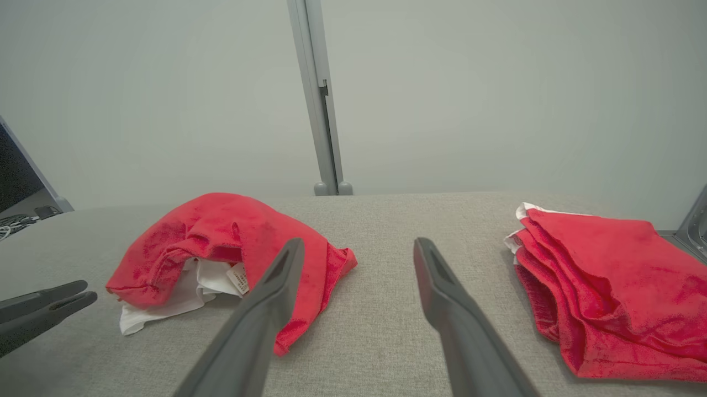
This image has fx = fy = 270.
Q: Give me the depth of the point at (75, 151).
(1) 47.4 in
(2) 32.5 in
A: 2
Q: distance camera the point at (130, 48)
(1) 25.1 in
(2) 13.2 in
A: 1
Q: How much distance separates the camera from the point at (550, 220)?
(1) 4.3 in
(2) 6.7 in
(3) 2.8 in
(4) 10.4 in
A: 4
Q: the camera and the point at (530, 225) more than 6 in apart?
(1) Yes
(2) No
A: 1
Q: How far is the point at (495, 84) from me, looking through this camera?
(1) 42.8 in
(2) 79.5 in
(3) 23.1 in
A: 3
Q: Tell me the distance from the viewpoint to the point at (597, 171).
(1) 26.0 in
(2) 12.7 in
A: 1
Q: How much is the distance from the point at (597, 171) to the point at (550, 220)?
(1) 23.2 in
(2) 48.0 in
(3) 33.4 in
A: 1
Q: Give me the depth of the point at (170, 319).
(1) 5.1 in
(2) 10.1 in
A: 2
